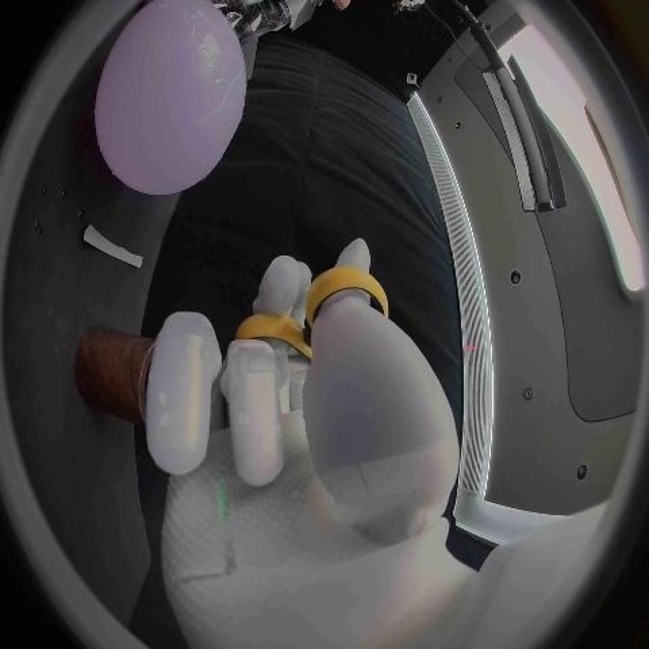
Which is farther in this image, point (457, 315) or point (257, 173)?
point (457, 315)

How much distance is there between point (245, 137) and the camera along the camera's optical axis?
0.669 meters

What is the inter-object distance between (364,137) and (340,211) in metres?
0.677

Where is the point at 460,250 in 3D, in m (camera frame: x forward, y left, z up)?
(1.178, -1.152, 0.476)

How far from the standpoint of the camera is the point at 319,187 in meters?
0.795

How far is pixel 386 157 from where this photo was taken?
3.500 ft

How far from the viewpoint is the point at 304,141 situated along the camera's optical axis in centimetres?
79.6

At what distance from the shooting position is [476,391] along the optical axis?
1.001m

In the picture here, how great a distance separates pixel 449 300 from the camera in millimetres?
1141

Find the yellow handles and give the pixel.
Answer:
[342, 277]

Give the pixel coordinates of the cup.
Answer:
(108, 375)

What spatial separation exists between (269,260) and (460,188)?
1688 millimetres

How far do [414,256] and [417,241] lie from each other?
0.380ft

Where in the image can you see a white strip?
[112, 246]

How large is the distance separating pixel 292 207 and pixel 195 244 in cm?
41.6

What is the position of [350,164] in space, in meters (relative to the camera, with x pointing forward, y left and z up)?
(0.904, -0.187, 0.747)

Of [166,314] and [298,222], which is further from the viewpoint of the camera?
[298,222]

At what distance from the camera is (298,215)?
732mm

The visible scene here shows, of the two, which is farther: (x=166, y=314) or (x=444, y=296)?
(x=444, y=296)

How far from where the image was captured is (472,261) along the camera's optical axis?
43.08 inches
